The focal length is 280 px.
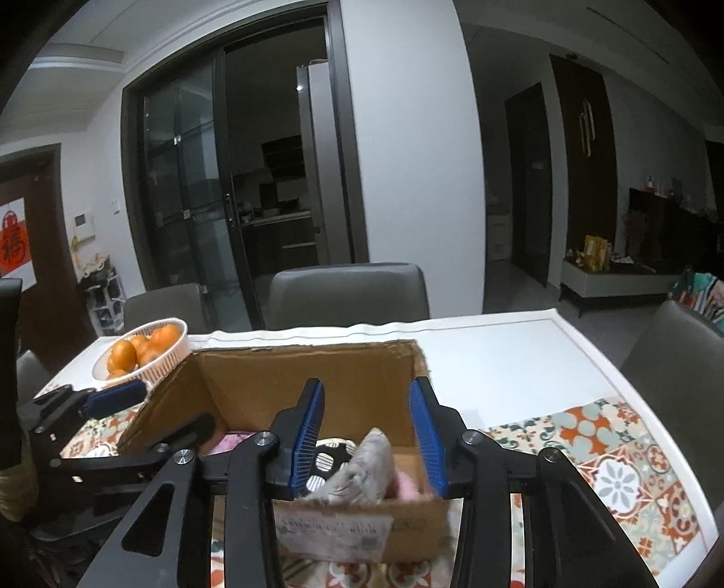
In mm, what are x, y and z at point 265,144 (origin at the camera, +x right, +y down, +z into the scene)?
(-1254, -2094, 2880)

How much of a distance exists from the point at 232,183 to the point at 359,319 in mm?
1236

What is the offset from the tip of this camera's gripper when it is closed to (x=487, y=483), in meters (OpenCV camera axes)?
(0.031, 0.010, -0.070)

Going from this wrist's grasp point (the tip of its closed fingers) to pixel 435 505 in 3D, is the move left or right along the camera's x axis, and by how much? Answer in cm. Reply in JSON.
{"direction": "right", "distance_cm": 3.1}

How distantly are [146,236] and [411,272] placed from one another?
1.86 metres

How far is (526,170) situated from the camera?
2394mm

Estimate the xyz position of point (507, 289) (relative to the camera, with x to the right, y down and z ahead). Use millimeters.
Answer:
(1356, -212, 2441)

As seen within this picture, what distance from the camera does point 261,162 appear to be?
9.828 ft

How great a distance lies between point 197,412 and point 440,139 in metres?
1.33

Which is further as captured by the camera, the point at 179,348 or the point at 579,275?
the point at 579,275

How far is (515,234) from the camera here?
295.7cm

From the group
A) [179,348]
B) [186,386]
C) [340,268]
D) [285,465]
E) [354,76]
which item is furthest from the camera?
[354,76]

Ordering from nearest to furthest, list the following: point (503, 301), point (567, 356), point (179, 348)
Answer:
1. point (567, 356)
2. point (179, 348)
3. point (503, 301)

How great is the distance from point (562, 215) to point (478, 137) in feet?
4.82

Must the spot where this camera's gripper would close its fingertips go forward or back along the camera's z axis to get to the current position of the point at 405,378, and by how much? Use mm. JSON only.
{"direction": "forward", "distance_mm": 115}

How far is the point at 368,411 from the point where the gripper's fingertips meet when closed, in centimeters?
14.9

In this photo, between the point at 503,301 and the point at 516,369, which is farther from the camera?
the point at 503,301

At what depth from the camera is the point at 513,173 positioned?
2717 millimetres

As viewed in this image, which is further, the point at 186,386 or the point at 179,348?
the point at 179,348

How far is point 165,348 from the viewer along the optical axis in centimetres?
44.6

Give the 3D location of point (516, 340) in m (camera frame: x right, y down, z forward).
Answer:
(0.278, 0.053, 0.462)

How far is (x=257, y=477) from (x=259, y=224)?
353.2 cm

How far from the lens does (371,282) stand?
598 millimetres

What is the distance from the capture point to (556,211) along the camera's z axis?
199.2cm

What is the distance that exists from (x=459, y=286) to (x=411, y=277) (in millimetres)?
884

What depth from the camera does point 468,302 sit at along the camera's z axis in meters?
1.41

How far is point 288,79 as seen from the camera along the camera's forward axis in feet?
7.14
